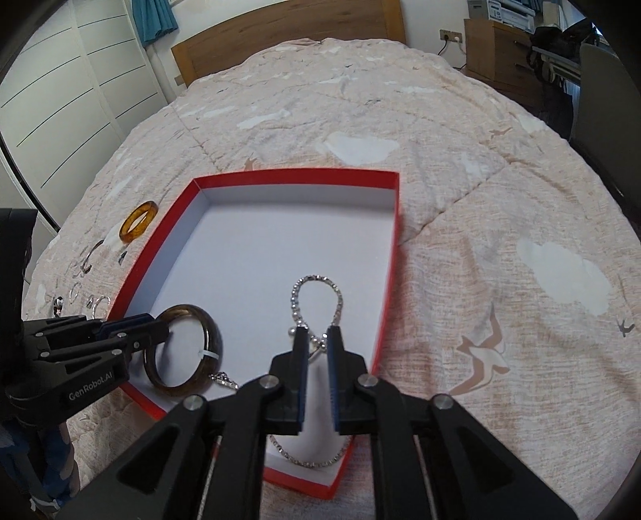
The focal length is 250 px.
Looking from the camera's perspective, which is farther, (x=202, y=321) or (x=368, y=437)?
(x=202, y=321)

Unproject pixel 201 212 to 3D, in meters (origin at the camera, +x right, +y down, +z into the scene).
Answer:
(-0.126, -0.062, 0.242)

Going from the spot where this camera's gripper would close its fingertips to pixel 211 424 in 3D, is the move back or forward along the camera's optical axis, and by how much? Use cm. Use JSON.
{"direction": "back", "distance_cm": 6.9}

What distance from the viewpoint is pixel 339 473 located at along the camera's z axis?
3.16 inches

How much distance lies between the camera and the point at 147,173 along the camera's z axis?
39.9cm

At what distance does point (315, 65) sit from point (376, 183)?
0.90 meters

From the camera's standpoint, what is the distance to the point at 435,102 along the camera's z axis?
337 mm

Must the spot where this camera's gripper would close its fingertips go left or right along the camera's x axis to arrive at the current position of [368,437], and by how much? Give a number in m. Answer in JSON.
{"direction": "right", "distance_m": 0.027}

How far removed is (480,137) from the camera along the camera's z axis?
0.804 ft

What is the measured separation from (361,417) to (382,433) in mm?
13

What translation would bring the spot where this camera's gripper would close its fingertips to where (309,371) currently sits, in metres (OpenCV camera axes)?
(-0.006, 0.026, 0.012)

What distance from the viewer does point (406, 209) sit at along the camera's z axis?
7.65 inches

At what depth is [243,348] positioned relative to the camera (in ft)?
0.52

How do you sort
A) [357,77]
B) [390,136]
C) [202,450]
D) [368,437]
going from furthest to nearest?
[357,77] > [390,136] > [368,437] > [202,450]

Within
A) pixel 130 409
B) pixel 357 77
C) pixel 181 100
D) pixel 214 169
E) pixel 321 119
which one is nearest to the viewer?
pixel 130 409

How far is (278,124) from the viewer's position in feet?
1.24

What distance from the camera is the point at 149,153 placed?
498 mm

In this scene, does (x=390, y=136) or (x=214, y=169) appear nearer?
(x=390, y=136)

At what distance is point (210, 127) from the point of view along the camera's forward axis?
47.5 centimetres

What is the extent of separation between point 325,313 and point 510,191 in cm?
21.7

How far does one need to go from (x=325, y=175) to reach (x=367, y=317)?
0.12 metres

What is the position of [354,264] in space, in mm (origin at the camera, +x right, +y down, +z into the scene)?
(27, -4, 177)

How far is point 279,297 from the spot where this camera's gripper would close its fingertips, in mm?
56

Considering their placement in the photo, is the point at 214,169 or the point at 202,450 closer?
the point at 202,450

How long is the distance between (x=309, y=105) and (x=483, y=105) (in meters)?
0.35

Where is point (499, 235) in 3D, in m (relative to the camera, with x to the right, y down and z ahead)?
(0.144, -0.027, 0.154)

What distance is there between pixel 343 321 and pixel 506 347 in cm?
10.8
